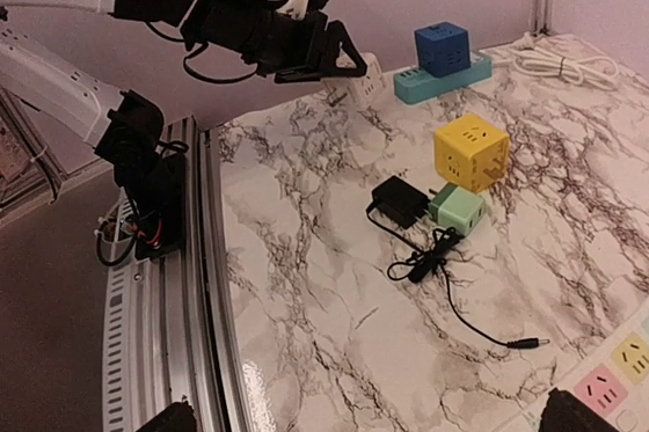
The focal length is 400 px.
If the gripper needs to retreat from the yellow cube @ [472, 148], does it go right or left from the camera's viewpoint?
left
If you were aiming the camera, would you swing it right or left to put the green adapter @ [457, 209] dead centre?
right
